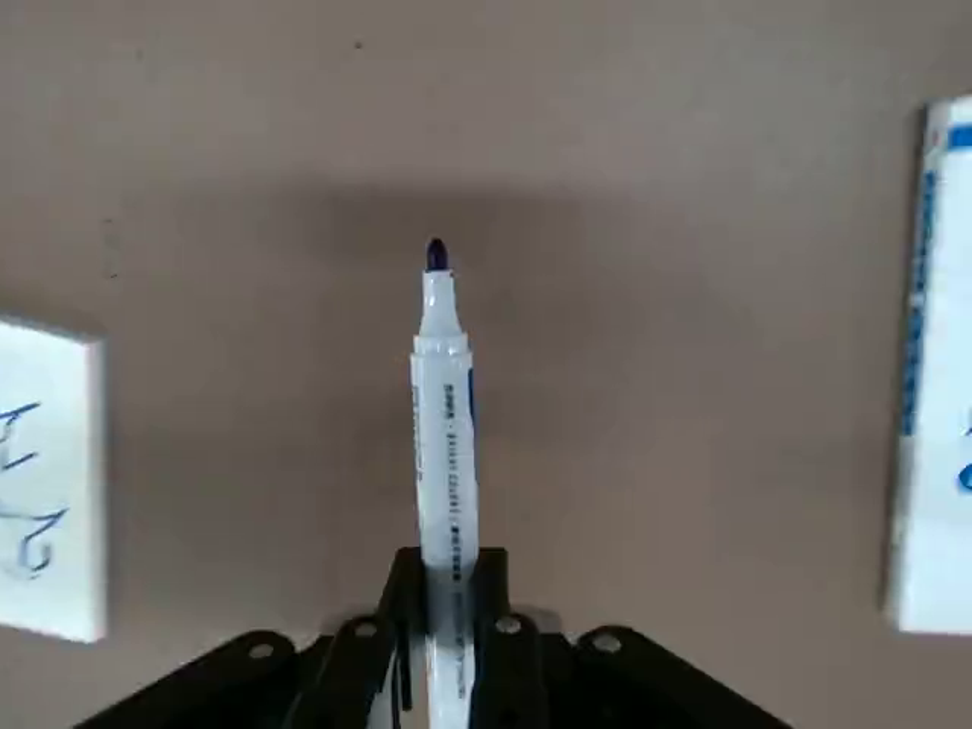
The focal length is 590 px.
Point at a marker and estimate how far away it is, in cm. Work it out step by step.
Location: (441, 356)
Opposite edges: (416, 485), (476, 482)
Apparent span = √((476 − 416)² + (485 − 482)²) = 60 px
Actual span ≈ 1.4 cm
Distance = focal length × actual span ÷ apparent span = 590 × 1.4 ÷ 60 = 13.8 cm
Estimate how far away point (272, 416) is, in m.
0.313
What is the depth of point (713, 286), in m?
0.258
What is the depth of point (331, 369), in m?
0.299
